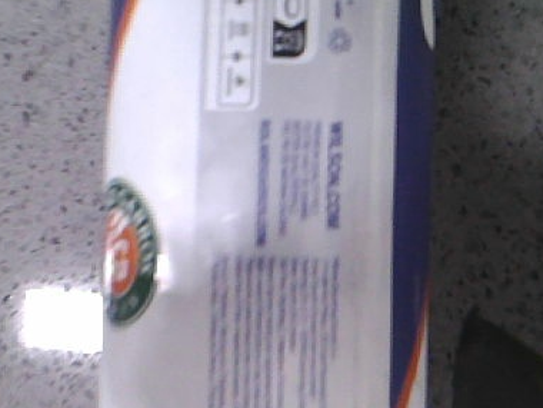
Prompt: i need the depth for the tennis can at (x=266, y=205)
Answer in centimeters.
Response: roughly 11.0cm

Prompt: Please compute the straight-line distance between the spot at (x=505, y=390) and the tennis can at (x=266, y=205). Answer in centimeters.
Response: roughly 4.2cm

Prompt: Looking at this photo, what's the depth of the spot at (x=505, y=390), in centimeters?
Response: roughly 10.1cm

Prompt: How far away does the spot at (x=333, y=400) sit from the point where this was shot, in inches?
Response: roughly 4.5in

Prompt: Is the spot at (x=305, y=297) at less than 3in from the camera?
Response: no

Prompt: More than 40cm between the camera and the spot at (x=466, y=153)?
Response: no

